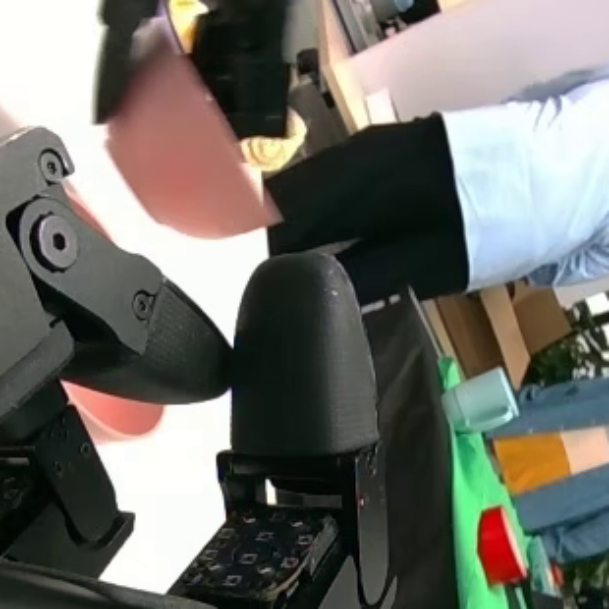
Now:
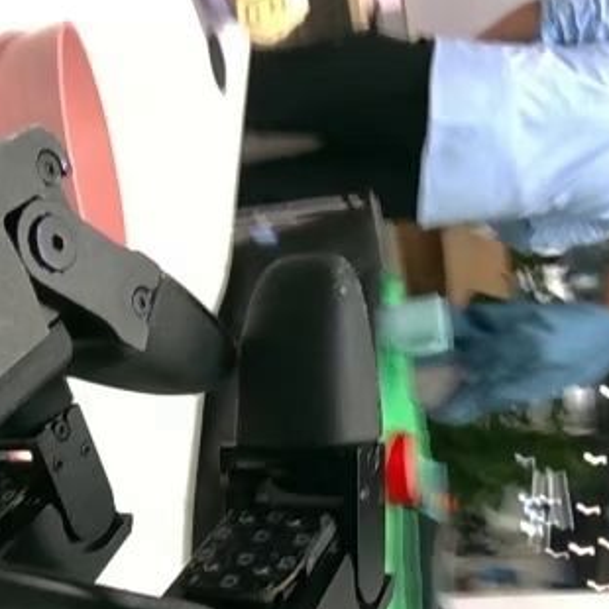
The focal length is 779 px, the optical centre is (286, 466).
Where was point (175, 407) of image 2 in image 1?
hidden
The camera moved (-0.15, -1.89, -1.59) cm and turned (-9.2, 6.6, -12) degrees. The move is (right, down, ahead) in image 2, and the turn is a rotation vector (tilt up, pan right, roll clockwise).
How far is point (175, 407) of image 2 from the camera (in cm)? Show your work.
In image 1: hidden, so can't triangulate
Depth ≈ 64.1 cm
